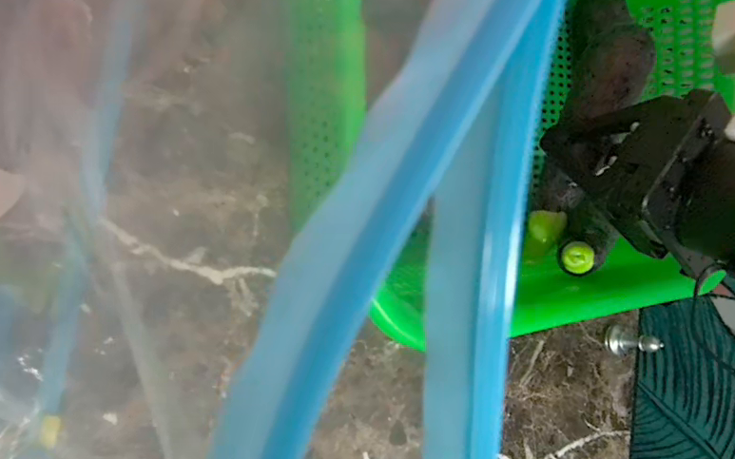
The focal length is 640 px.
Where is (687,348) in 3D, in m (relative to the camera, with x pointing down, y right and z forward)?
(0.111, 0.301, 0.689)

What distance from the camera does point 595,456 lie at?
0.590 metres

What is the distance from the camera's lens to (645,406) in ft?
2.318

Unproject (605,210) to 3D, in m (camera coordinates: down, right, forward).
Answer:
(-0.008, 0.118, 0.363)

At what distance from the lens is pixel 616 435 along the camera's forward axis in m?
0.611

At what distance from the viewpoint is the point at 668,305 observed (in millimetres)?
705

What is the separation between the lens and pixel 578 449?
22.47 inches

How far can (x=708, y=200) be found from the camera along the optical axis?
1.140 feet

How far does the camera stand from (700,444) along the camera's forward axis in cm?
66.7

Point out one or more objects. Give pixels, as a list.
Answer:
- zip-top bag (187, 110)

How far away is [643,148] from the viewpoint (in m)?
0.358
